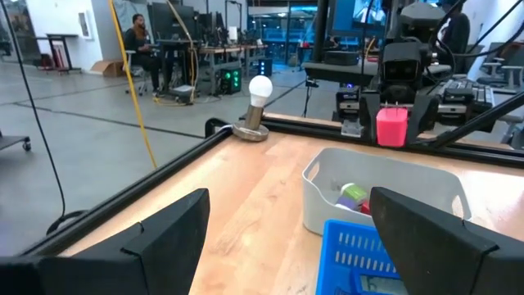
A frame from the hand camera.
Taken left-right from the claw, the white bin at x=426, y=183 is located 9.1 inches to the right.
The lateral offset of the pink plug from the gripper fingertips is 6.0 inches to the right.
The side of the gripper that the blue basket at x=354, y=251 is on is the right.
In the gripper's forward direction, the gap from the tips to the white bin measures 10.1 inches.
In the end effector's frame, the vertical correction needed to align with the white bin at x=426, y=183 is 4.9 inches down.
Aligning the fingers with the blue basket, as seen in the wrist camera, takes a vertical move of 6.2 inches down.
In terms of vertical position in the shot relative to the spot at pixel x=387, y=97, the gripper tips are further down.
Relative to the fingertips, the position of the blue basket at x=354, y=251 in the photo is lower.
